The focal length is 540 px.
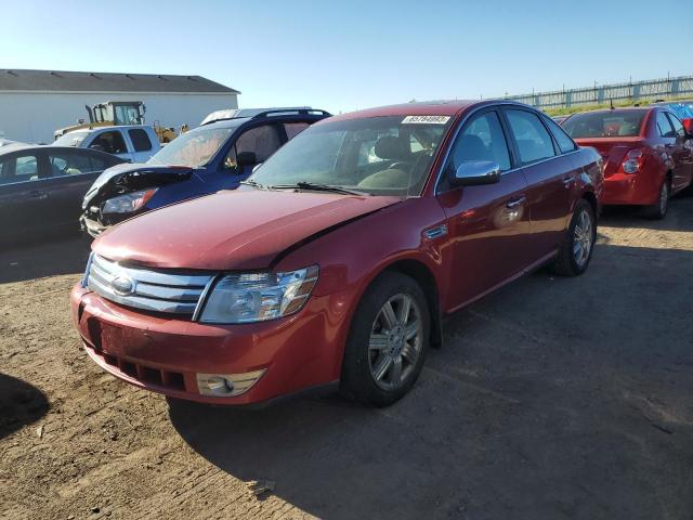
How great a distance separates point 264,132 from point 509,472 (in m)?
5.60

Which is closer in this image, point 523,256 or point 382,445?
point 382,445

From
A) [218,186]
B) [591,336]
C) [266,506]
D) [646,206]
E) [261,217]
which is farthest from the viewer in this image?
[646,206]

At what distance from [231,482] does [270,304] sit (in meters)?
0.87

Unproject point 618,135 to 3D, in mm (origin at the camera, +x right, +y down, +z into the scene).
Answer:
(3884, -1768, 7750)

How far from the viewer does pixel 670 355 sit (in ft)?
11.9

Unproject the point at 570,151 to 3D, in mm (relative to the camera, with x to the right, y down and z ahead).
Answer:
(2181, -1062, 5301)

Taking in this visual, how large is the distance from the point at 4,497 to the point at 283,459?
1284mm

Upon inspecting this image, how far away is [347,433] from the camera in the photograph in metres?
2.90

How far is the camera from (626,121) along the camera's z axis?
25.8 feet

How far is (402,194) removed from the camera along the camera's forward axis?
3.36m

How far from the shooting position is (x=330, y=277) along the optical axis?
2645 millimetres

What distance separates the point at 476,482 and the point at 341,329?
0.94 metres

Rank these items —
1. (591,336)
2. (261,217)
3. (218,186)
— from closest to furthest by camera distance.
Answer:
(261,217)
(591,336)
(218,186)

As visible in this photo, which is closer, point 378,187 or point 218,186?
point 378,187

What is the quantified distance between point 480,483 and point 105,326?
6.45 feet

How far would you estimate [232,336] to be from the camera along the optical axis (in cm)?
241

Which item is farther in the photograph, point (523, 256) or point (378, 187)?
point (523, 256)

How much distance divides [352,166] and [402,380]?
1.54 meters

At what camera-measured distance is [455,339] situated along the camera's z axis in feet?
13.3

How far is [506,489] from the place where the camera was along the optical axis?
7.93 feet

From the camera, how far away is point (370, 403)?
300cm

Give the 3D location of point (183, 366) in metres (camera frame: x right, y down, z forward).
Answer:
(-0.75, 0.49, 2.49)
